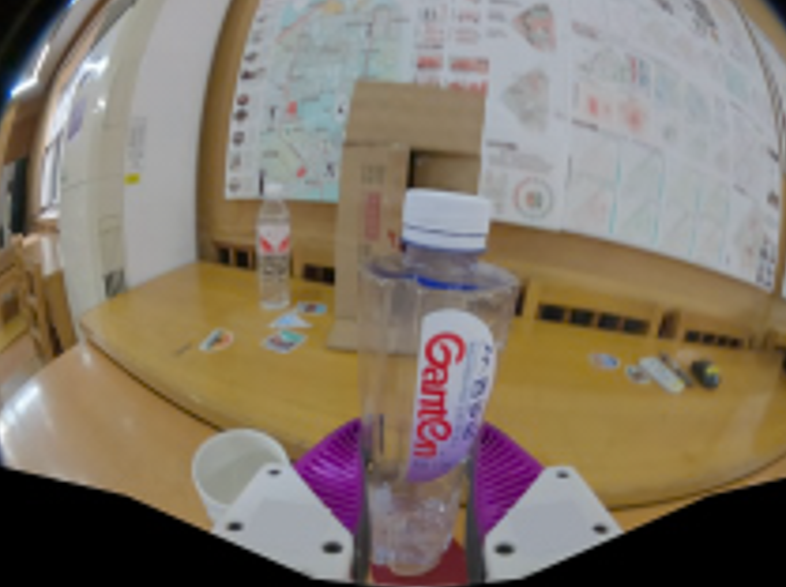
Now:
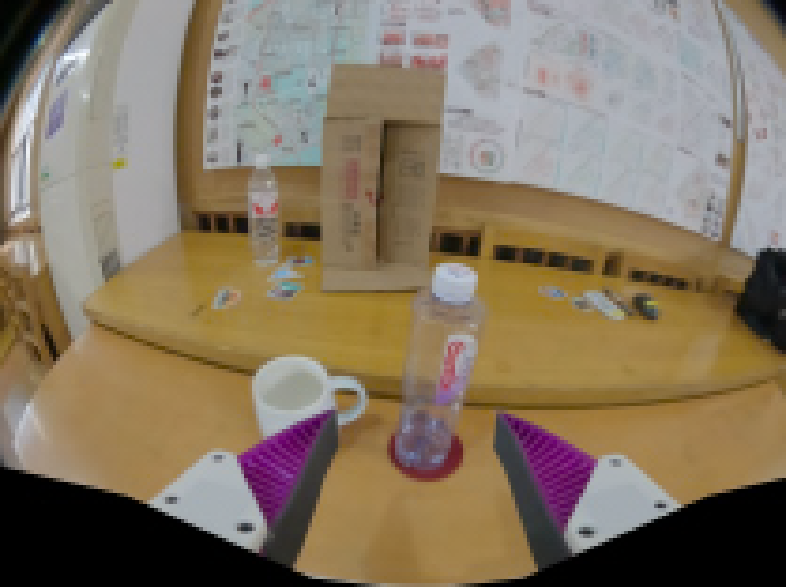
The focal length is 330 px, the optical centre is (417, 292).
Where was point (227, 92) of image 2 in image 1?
[253, 116]
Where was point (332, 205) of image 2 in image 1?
[349, 245]
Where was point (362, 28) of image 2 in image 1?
[395, 51]
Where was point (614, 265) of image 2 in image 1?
[670, 325]
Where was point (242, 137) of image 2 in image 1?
[265, 166]
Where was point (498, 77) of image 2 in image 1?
[545, 106]
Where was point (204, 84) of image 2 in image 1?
[230, 107]
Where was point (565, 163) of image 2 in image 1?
[621, 208]
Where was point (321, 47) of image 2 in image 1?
[351, 71]
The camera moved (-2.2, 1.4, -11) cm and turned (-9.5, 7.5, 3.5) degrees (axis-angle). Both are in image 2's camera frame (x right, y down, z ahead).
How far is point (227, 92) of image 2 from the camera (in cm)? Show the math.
In image 1: (253, 116)
Lens distortion: too large to triangulate
Depth ≈ 65.3 cm
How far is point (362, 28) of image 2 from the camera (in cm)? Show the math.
In image 1: (395, 51)
Lens distortion: too large to triangulate
Depth ≈ 58.9 cm
